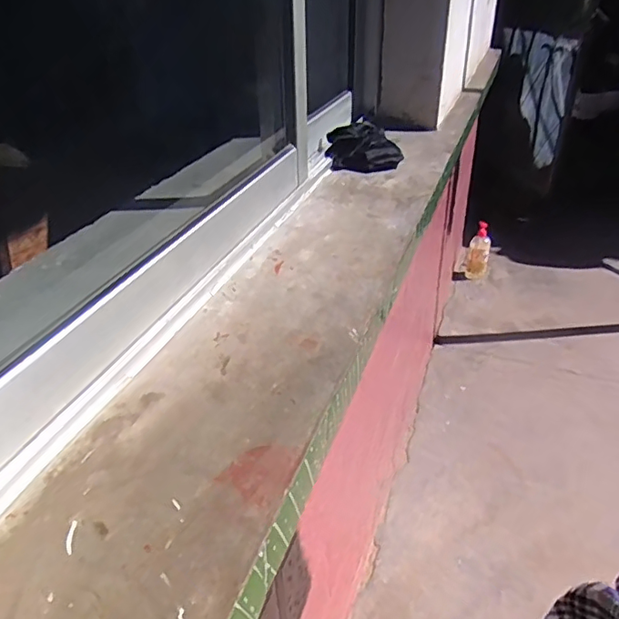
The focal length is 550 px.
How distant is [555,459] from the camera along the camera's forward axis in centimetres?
167.2

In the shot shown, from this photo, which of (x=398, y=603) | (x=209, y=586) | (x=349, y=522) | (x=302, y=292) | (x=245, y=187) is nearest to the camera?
(x=209, y=586)

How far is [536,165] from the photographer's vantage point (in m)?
2.190

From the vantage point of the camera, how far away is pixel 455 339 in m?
2.179

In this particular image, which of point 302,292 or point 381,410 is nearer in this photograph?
point 302,292

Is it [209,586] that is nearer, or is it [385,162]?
[209,586]

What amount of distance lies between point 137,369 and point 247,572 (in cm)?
24.8

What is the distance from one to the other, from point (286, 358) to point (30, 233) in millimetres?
965

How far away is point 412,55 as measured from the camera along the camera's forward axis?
1.242m

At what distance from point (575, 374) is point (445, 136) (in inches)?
44.70

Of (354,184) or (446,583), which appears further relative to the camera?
(446,583)

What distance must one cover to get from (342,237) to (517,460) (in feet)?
3.841

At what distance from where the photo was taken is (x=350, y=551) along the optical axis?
1408 mm

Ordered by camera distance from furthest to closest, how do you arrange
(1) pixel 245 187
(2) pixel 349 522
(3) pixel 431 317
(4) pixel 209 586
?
(3) pixel 431 317, (2) pixel 349 522, (1) pixel 245 187, (4) pixel 209 586

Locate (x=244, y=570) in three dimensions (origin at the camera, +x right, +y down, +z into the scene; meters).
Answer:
(-0.047, 0.188, 0.398)

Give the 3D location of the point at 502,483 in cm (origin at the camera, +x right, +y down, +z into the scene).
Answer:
(55.8, 50.6, 160.5)

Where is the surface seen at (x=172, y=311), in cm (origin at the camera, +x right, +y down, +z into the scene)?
(-15.4, 0.3, 62.1)

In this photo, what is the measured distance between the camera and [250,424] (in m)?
0.514

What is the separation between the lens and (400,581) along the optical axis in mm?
1372

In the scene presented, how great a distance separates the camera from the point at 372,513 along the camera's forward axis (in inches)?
60.38

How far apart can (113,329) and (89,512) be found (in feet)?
0.605

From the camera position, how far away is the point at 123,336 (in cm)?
55.6

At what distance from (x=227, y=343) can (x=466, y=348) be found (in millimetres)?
1672
